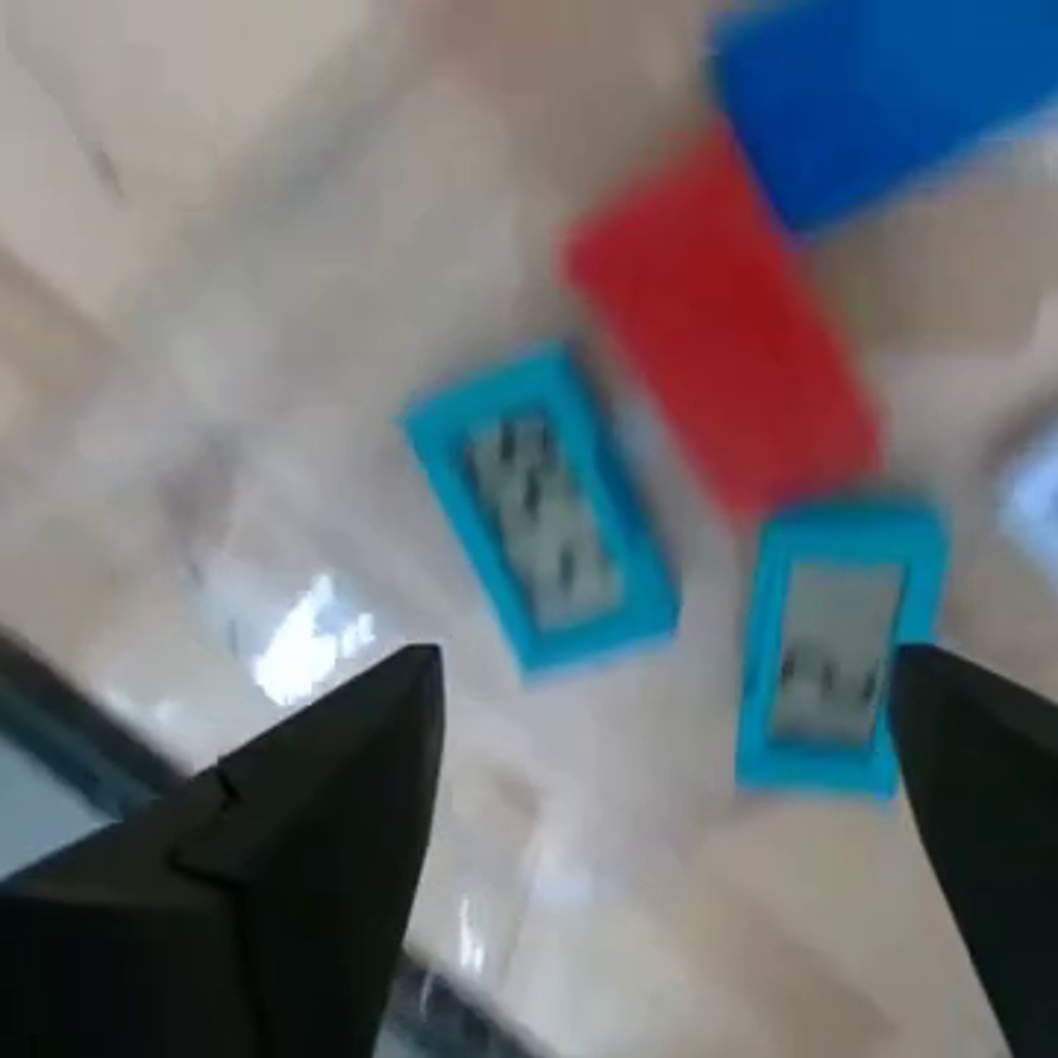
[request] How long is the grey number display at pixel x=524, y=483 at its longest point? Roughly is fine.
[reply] 44 millimetres
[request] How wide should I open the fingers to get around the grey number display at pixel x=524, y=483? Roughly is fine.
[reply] 19 millimetres
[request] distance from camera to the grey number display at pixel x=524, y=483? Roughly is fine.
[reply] 189 millimetres
